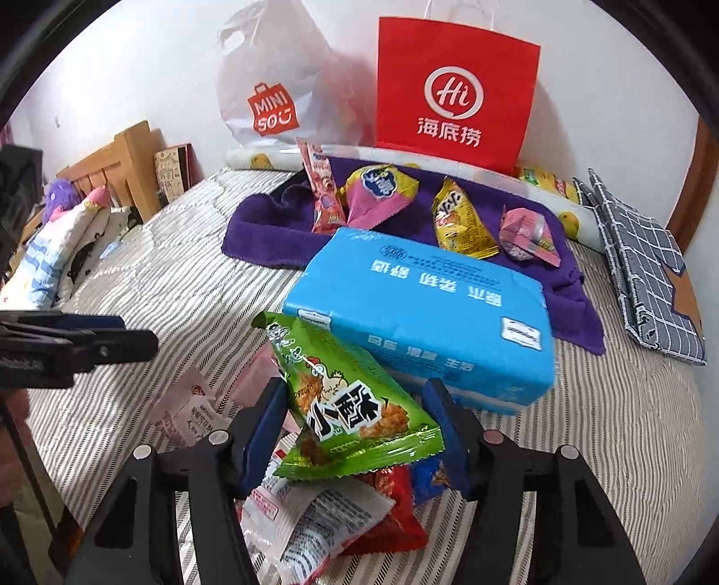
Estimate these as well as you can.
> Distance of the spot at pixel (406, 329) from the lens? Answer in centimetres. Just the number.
13.3
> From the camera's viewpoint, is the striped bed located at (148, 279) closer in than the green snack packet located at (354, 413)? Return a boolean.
false
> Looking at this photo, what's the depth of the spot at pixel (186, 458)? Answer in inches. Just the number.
2.5
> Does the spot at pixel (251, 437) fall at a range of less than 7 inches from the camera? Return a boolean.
true
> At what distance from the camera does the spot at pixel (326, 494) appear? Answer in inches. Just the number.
3.9
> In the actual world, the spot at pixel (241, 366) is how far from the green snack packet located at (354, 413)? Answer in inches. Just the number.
4.6
